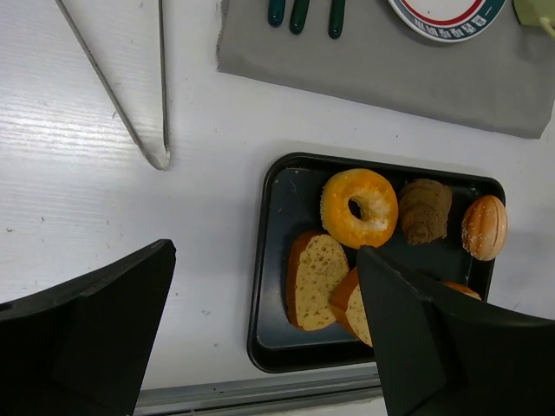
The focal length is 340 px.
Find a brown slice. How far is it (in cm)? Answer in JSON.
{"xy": [316, 268], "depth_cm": 36.8}
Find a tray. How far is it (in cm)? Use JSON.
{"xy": [278, 347], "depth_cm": 39.2}
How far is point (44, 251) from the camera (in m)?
0.295
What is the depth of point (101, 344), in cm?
9.1
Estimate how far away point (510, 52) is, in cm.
43.2
